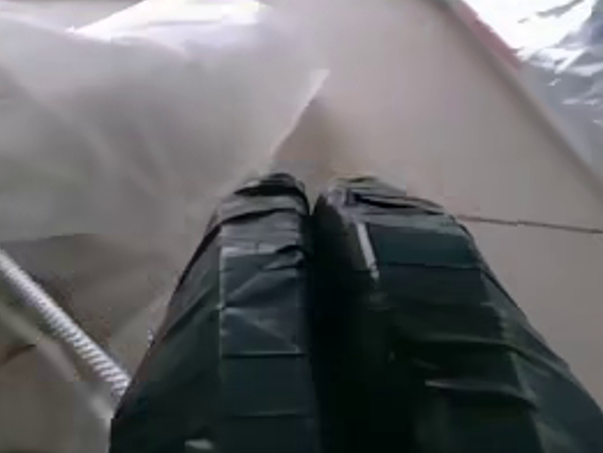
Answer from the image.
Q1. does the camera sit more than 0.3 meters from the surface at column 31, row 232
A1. No.

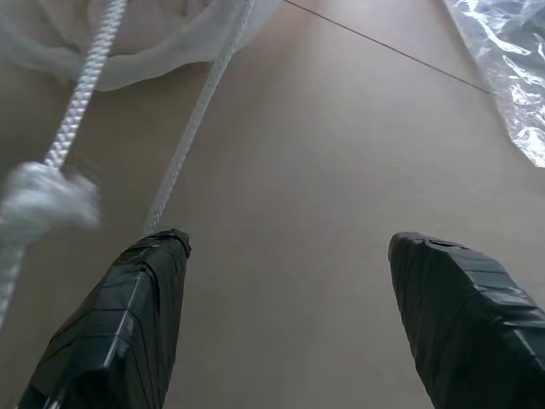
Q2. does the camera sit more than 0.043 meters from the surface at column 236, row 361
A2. Yes.

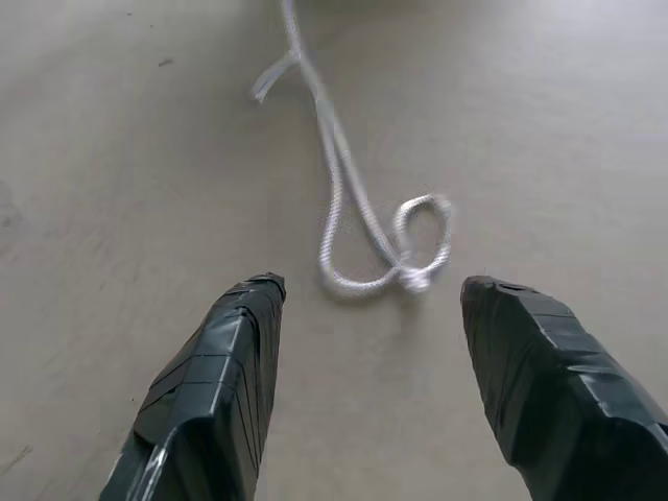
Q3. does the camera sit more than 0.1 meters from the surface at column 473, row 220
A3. Yes.

